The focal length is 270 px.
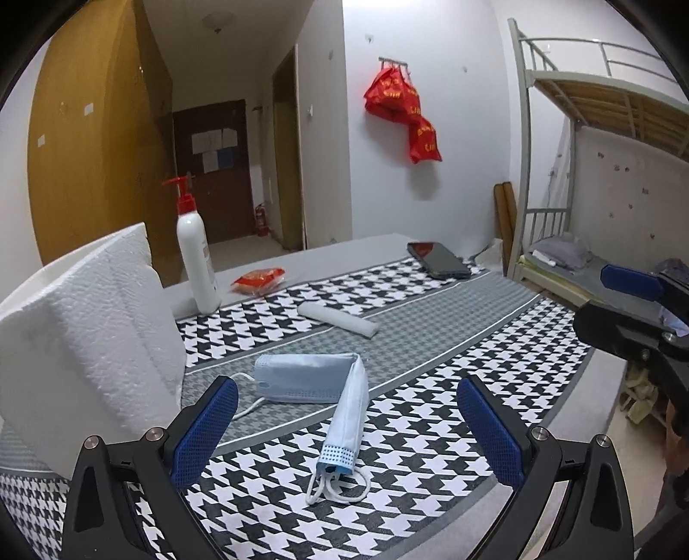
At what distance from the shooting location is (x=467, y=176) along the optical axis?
5.426 feet

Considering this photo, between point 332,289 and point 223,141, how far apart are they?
370.5 centimetres

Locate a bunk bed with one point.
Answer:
(569, 169)

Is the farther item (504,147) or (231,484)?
(504,147)

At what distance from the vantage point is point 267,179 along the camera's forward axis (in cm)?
306.4

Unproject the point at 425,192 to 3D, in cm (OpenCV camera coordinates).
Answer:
(50.2, -68.5, 154.5)

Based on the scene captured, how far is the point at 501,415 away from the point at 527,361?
220 millimetres

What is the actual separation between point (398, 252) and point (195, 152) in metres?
3.666

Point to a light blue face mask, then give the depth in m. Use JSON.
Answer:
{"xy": [327, 388], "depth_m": 0.210}

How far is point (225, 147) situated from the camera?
2948 millimetres

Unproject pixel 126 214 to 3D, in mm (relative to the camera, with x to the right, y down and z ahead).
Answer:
(-1290, -499, 1097)

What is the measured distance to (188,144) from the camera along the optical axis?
267.5 centimetres

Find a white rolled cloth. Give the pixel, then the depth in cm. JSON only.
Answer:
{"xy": [338, 319], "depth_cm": 31.7}

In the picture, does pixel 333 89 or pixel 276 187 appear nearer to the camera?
pixel 333 89

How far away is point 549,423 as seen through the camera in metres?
0.165

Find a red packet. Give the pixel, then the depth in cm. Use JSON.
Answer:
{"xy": [259, 280], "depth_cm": 39.3}

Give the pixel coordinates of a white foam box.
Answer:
(82, 328)

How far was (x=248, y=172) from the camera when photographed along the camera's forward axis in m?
3.270

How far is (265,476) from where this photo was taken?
0.155m

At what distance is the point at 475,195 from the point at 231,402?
2.141 metres

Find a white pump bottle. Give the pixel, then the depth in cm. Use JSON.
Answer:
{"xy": [196, 254], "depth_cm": 31.2}

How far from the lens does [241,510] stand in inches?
5.05
